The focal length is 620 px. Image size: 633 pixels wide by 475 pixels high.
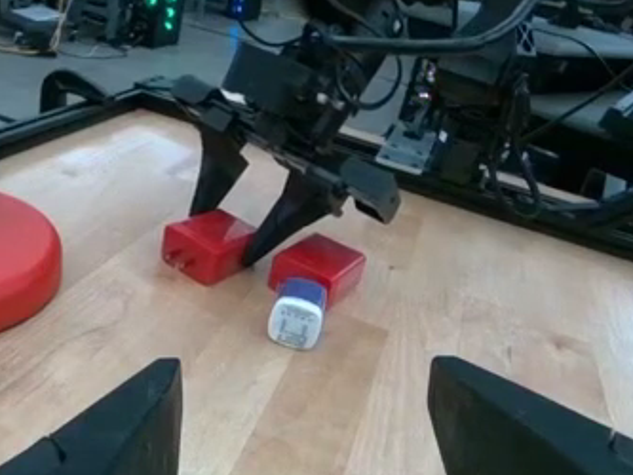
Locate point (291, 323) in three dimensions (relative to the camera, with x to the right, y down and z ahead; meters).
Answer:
(-0.015, 0.050, 0.355)

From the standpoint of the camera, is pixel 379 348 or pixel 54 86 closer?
pixel 379 348

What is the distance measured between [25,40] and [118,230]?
425.3 centimetres

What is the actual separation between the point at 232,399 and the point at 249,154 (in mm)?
376

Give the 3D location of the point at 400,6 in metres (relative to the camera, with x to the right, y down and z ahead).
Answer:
(0.054, -0.154, 0.427)

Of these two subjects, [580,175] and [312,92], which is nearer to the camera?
[312,92]

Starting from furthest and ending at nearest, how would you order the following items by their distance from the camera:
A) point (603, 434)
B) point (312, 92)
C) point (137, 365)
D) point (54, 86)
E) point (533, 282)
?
point (54, 86) > point (533, 282) > point (312, 92) > point (137, 365) > point (603, 434)

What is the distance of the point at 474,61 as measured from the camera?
0.620 m

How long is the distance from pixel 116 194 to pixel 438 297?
26.3cm

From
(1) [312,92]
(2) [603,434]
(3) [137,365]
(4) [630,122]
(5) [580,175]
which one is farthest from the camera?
(5) [580,175]

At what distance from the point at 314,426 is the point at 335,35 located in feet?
0.778

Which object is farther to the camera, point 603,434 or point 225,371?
point 225,371

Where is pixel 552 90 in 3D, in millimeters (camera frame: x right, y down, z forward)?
(350, -221, 984)

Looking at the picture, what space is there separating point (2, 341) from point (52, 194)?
186mm

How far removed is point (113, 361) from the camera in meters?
0.309

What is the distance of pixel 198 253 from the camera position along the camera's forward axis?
1.301ft

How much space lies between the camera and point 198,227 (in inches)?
16.18

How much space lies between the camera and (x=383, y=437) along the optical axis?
12.34 inches

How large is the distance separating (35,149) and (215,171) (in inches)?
7.95

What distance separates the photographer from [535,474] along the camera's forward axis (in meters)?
0.076

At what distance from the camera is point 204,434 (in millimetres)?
281

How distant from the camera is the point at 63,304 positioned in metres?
0.341

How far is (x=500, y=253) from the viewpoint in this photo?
56.7 cm
